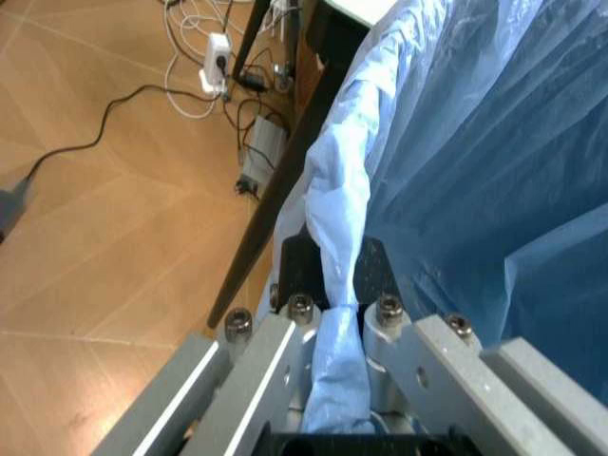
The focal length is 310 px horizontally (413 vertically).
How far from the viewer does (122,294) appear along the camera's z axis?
0.809 m

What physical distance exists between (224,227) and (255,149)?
263mm

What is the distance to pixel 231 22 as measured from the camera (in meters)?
1.477

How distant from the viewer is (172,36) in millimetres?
1267

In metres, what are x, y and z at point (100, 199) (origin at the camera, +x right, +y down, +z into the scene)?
(-0.589, -0.067, 0.883)

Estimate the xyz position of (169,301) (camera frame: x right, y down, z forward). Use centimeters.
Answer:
(-37.2, 14.8, 85.3)

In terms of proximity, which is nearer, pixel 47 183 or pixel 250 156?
pixel 47 183

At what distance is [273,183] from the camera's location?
0.513 m

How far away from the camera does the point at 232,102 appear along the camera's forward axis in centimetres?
126.3

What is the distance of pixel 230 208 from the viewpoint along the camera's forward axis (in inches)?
41.64

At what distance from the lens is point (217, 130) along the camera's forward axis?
117.0 cm

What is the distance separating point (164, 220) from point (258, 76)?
69.1cm

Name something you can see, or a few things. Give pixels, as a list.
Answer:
- light-blue bag [337,286]

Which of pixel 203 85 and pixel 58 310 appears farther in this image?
pixel 203 85

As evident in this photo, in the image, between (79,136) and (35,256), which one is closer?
(35,256)

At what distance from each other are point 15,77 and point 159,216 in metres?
0.531

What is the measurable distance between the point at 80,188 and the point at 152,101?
0.357 metres

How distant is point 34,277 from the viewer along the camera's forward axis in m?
0.742
